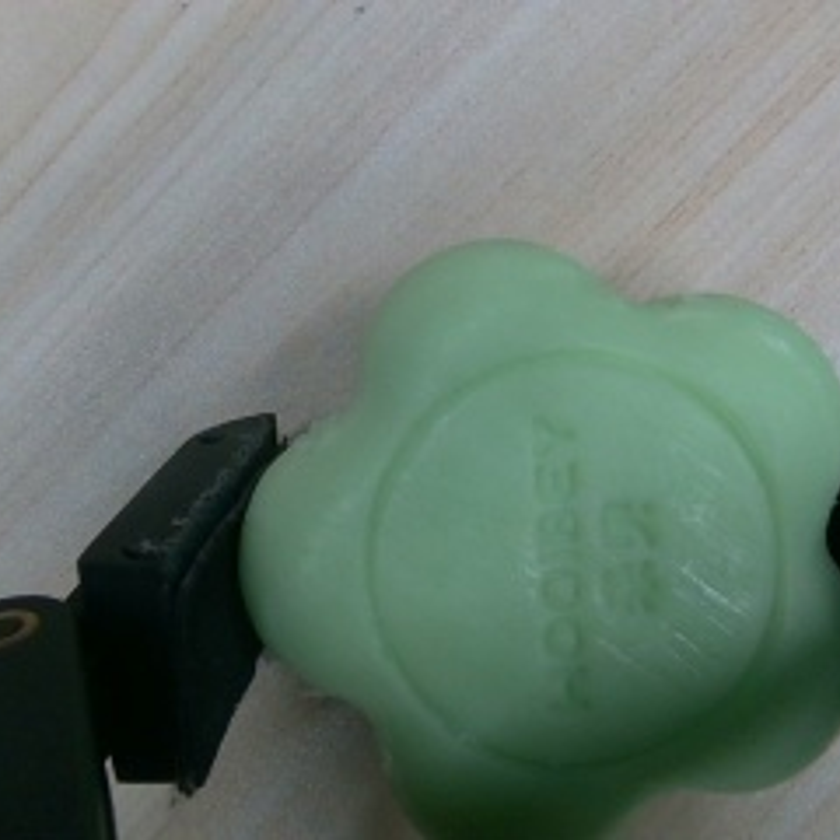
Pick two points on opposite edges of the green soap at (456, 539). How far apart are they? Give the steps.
Actual size: about 5.3 cm
Opposite edges: (246, 539), (824, 539)
Size in the image = 824 - 246 = 578 px
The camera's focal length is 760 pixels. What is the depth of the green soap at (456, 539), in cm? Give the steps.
Depth = focal length * actual size / size in the image = 760 * 5.3 / 578 = 7.0 cm
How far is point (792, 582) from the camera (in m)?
0.067
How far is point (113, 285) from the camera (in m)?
0.107
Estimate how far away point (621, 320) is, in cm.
6.6
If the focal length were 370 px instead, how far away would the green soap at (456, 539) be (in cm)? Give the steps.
Depth = focal length * actual size / size in the image = 370 * 5.3 / 578 = 3.4 cm
